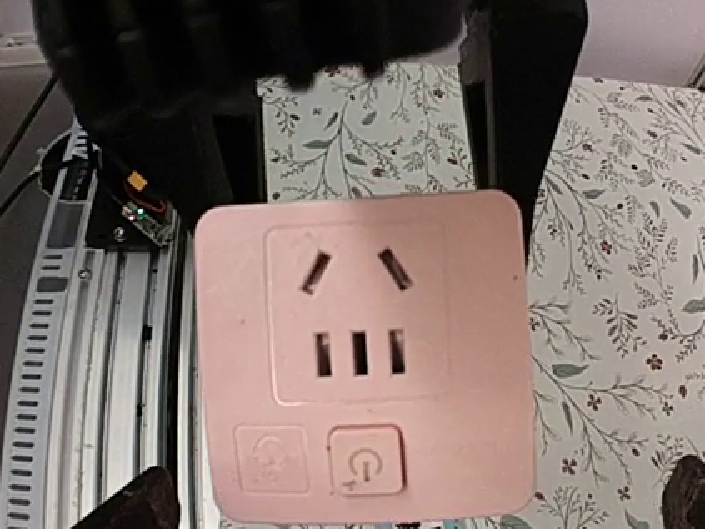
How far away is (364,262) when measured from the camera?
98 millimetres

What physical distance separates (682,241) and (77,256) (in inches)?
23.69

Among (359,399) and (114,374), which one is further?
(114,374)

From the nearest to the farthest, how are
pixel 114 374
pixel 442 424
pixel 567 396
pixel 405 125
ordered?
pixel 442 424
pixel 114 374
pixel 567 396
pixel 405 125

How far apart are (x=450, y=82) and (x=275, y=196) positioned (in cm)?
26.1

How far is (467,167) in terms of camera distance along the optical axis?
561 millimetres

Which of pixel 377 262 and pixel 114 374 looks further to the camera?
pixel 114 374

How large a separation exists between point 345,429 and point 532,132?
0.068 m

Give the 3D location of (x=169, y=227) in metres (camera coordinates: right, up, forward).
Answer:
(-0.159, 0.029, 0.477)

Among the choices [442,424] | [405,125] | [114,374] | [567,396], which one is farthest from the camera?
[405,125]

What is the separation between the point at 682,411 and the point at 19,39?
840 millimetres

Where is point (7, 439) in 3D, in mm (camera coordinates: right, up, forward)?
(-268, -139, 374)

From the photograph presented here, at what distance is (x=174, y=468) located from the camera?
0.388 meters

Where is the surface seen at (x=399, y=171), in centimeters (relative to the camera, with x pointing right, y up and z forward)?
(4.6, 9.1, 55.1)

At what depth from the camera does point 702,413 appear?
43.8 cm

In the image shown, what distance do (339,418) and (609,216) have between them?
0.531 metres

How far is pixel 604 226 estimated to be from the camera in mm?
541

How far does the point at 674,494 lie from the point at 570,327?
0.411m

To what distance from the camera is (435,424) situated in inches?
3.70

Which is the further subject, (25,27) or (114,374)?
(25,27)

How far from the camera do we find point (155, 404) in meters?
0.409

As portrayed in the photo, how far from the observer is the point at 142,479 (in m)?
0.093

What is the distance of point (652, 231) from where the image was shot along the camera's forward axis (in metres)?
0.545
